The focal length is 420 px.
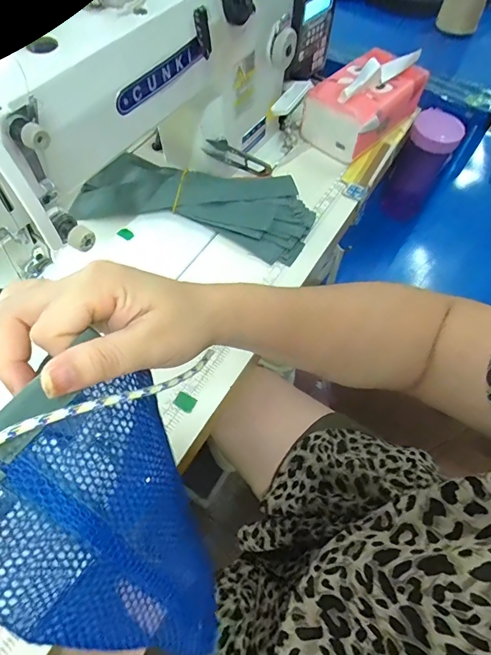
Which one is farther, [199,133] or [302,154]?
[302,154]

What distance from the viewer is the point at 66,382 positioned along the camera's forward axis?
176 millimetres

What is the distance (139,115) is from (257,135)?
0.829 ft

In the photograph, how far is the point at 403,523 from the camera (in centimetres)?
29.2

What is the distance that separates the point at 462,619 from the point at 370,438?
34.2 centimetres

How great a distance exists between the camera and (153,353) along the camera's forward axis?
0.644 feet

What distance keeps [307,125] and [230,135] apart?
0.144m

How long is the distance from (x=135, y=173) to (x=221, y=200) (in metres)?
0.115

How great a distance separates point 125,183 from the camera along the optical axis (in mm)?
519

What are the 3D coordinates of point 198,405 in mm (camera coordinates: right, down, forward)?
(-44, 72, 388)

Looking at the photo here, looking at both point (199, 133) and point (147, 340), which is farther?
point (199, 133)

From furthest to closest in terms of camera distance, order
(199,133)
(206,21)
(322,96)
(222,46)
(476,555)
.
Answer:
(322,96) → (199,133) → (222,46) → (206,21) → (476,555)

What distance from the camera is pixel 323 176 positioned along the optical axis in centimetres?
56.9

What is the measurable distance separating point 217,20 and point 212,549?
1.017 metres

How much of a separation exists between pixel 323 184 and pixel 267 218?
0.121 m

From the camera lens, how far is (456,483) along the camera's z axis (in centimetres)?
27.9

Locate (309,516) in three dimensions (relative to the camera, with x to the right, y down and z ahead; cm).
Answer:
(7.4, 21.6, 47.5)

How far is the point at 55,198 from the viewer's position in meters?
0.325

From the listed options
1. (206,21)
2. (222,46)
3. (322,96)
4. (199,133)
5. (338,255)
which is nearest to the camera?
(206,21)

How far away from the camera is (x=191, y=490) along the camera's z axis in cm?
97.8

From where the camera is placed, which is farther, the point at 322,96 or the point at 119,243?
the point at 322,96

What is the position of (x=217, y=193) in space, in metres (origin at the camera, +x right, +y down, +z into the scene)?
(-0.034, -0.166, 0.516)

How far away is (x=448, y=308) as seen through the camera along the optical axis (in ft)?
1.040
